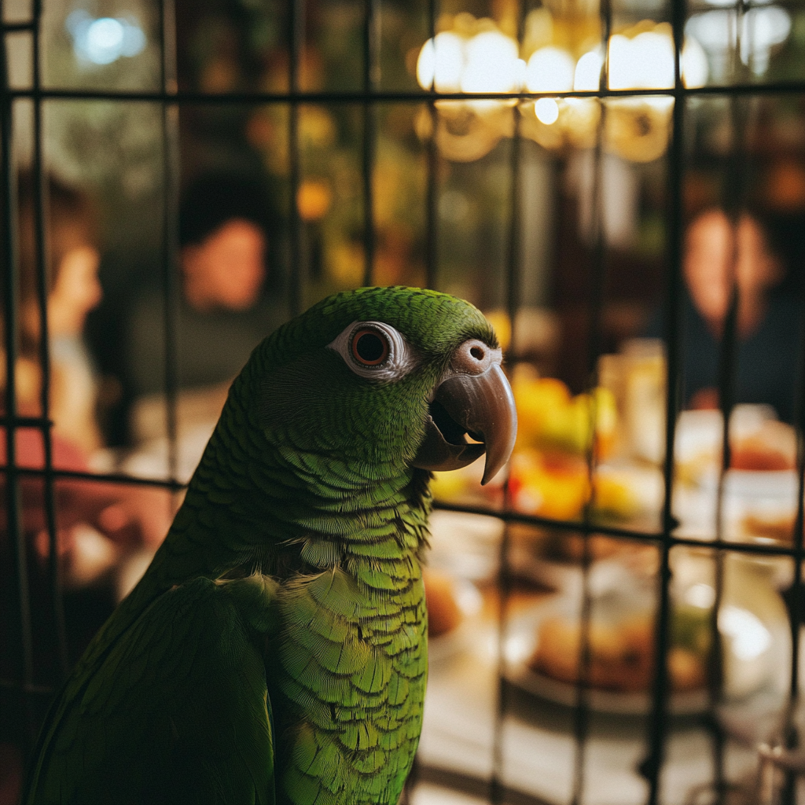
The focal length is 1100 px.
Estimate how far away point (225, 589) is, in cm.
73.2
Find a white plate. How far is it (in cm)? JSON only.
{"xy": [564, 690], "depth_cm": 103.4}
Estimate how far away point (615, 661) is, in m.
1.062
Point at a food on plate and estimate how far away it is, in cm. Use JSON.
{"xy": [623, 651], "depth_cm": 107.0}
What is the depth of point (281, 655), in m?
0.723
